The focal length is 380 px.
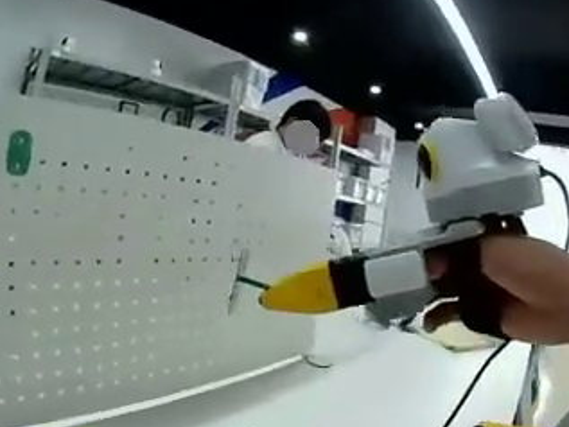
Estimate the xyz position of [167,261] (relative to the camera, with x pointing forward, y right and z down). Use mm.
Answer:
(459, -147, 58)

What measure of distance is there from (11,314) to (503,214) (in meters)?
0.438

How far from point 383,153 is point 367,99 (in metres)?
0.829

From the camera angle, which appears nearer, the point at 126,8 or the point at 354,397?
the point at 354,397

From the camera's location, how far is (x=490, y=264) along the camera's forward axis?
189 mm

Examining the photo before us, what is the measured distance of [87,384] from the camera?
1.238ft

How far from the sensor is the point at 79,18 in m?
2.381

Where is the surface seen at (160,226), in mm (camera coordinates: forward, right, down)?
(446, -151, 14)

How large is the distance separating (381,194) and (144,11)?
376.9cm

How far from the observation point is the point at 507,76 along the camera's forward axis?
3.749m

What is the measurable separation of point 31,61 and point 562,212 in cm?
651.1

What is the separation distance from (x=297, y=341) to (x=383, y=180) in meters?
4.743

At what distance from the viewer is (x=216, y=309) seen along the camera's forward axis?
20.86 inches

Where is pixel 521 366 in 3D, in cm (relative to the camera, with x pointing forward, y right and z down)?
(73.5, 58.0, 35.5)

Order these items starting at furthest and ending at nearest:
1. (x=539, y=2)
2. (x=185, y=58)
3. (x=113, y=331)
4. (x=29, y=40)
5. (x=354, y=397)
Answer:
1. (x=185, y=58)
2. (x=539, y=2)
3. (x=29, y=40)
4. (x=354, y=397)
5. (x=113, y=331)

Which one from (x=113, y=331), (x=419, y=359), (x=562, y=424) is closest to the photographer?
(x=562, y=424)

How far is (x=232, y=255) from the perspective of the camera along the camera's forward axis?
544mm

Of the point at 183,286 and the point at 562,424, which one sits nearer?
the point at 562,424

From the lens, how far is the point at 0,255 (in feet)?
0.983

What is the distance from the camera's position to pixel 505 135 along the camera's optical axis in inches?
7.48

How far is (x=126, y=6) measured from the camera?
2672 millimetres

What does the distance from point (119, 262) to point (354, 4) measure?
11.200ft

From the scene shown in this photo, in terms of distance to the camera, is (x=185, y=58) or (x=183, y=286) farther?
(x=185, y=58)
